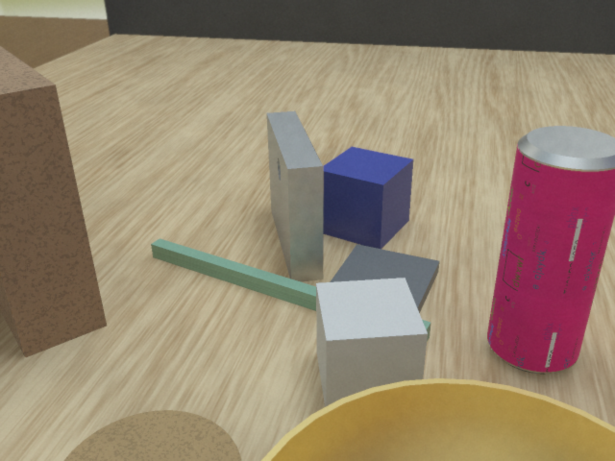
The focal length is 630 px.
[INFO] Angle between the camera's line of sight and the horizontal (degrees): 29 degrees
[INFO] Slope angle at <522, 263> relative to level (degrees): 90 degrees
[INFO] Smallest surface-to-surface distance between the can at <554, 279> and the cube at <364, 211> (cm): 11.6 centimetres
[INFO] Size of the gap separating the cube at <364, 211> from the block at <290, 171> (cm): 0.9 centimetres
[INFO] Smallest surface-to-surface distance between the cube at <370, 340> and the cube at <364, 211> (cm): 11.5 centimetres
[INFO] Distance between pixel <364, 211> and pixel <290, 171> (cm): 9.3 centimetres
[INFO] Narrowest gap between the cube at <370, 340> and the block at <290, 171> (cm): 7.8 centimetres
